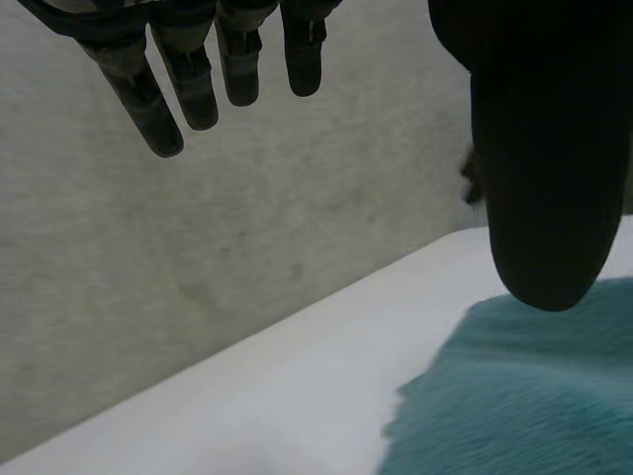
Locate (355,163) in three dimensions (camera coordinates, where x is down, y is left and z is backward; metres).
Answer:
(-0.159, -0.078, -0.801)

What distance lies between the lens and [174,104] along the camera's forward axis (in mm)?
615

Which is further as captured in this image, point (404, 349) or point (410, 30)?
point (410, 30)

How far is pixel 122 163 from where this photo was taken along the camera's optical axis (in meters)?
0.576

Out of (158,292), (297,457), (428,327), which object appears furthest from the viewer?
(158,292)

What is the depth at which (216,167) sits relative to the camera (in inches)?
25.60

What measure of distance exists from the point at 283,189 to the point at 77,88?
1.140 feet

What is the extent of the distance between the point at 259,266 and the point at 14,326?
351mm

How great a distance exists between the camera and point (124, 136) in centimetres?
57.9

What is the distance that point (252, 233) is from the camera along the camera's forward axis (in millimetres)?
678

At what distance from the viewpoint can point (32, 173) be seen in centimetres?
51.8

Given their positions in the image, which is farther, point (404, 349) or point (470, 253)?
point (470, 253)

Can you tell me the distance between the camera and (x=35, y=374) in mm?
510

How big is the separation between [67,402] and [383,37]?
889 mm

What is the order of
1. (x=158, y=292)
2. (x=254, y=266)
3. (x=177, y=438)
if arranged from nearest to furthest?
(x=177, y=438)
(x=158, y=292)
(x=254, y=266)

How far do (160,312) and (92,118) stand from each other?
302 millimetres

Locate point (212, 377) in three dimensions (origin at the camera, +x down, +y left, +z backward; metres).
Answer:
(0.192, 0.148, -0.544)

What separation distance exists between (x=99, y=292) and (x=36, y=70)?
0.316 m

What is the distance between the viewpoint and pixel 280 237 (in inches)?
27.77

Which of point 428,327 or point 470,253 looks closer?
point 428,327

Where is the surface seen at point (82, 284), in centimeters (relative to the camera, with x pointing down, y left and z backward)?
(6.2, 33.1, -54.3)

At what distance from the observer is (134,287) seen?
1.892 ft

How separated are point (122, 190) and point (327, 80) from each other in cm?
44.3
